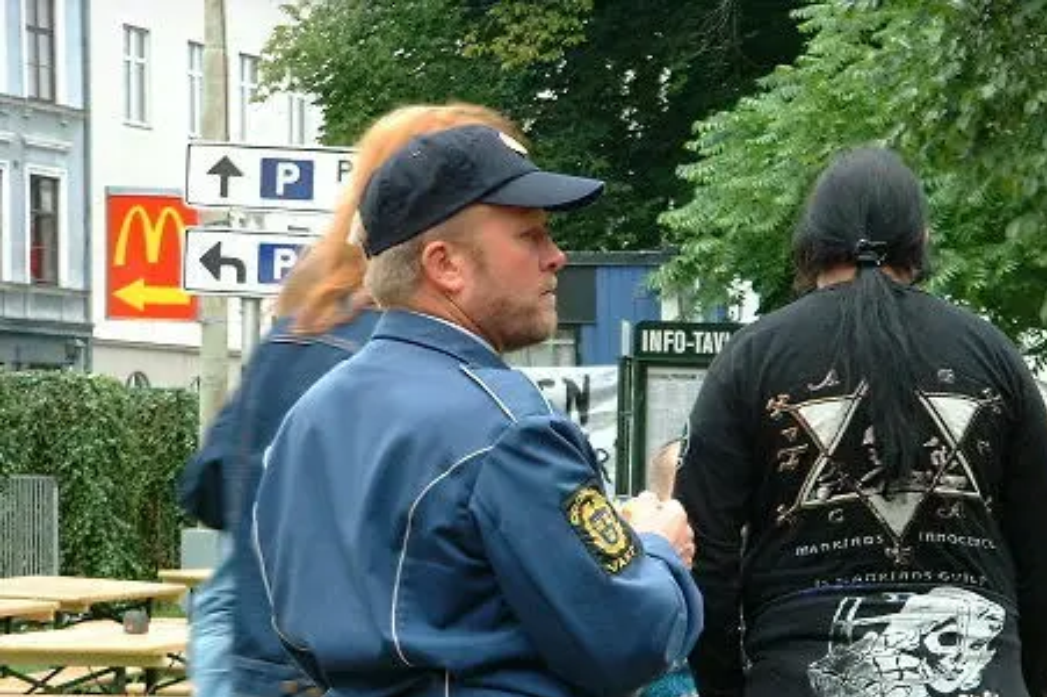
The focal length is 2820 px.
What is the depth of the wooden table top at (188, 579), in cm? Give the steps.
Endpoints: (157, 574), (212, 574)
True size ≈ 33.2 cm
Size in pixels = 212 − 157 = 55 px
Distance = focal length × true size / size in pixels = 2820 × 33.2 / 55 = 1702.3 cm
